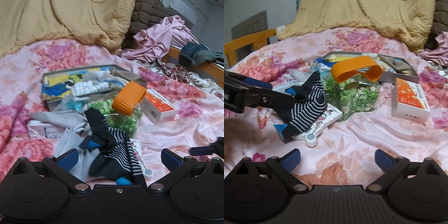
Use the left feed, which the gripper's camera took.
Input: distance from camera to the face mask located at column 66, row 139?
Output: About 194mm.
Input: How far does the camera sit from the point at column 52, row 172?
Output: About 72mm.
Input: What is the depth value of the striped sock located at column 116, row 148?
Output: About 200mm.
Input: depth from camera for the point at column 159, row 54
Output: About 647mm.
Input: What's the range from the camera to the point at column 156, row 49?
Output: About 656mm.
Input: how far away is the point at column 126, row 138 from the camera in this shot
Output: About 218mm.
